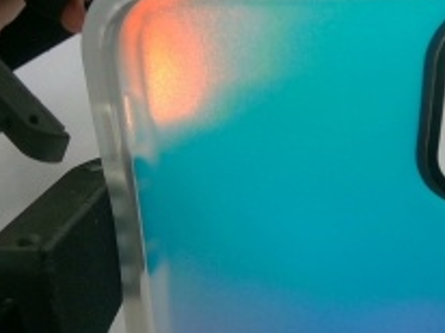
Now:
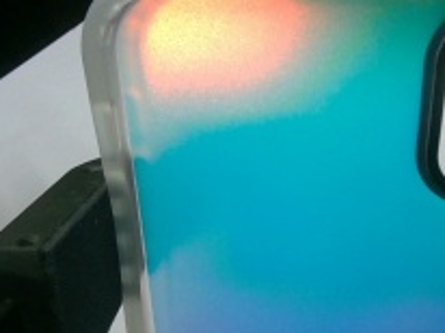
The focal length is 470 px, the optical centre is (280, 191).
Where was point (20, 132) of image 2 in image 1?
hidden
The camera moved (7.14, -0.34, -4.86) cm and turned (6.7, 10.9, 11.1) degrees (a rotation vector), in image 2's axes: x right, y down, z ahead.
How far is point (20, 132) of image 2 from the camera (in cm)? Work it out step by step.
Same point in image 1: hidden, so can't triangulate
Estimated depth ≈ 47.1 cm
